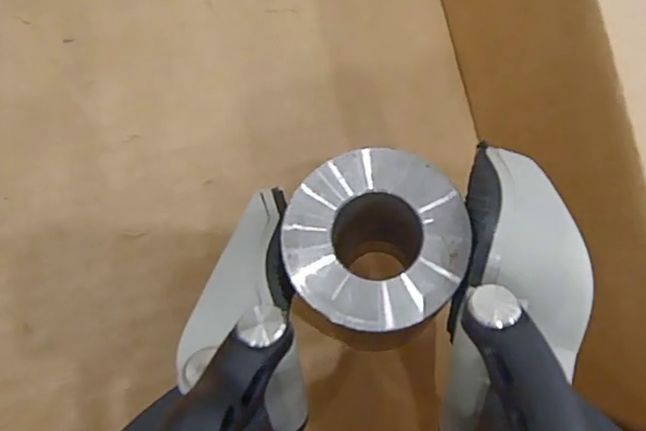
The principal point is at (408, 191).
What are the camera-frame x, y, z coordinates of the bushing, in inches? The axes are x right, y up, z backward.
(-0.7, -0.5, -4.2)
